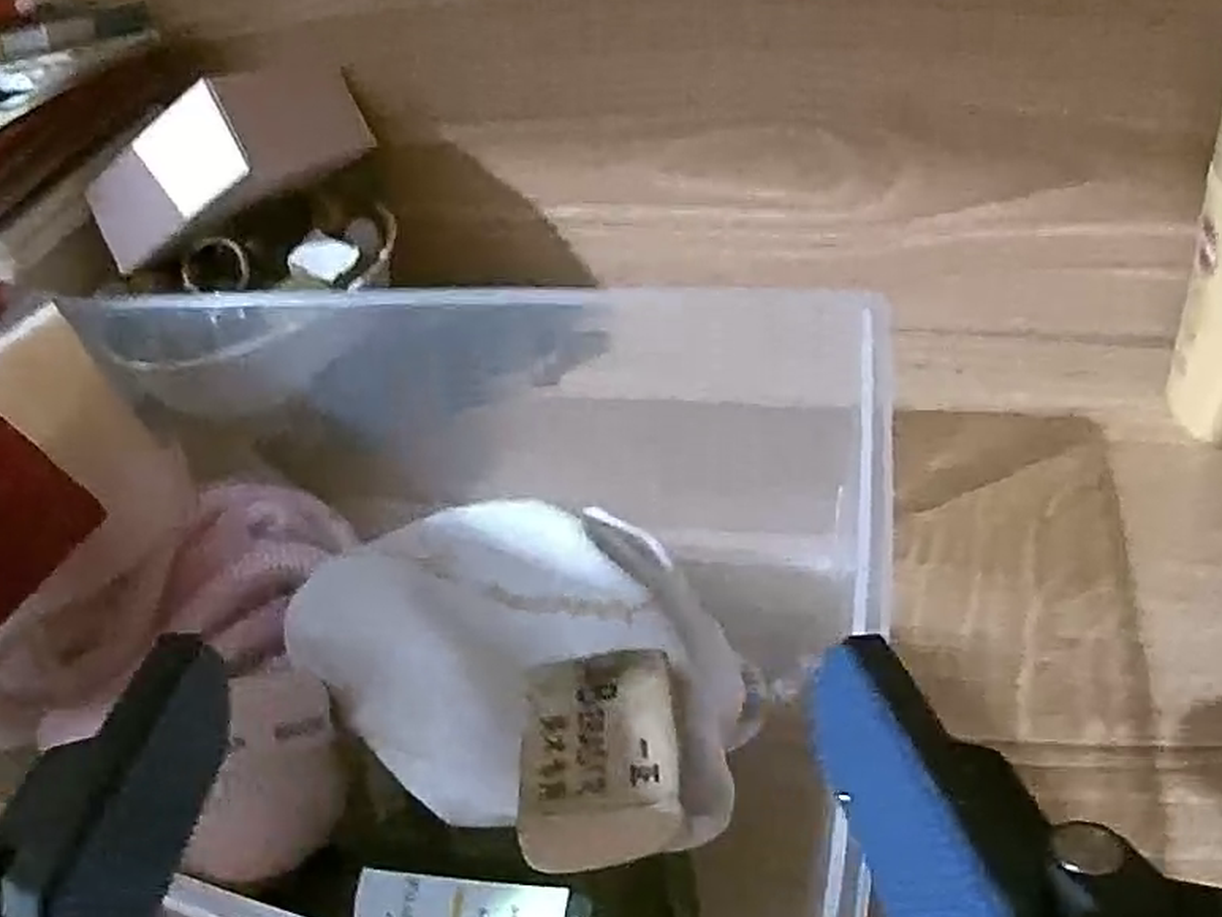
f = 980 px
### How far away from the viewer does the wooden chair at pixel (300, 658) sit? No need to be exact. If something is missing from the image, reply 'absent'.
absent

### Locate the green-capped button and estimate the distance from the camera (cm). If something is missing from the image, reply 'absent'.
absent

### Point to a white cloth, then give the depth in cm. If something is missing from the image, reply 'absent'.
(502, 620), 18 cm

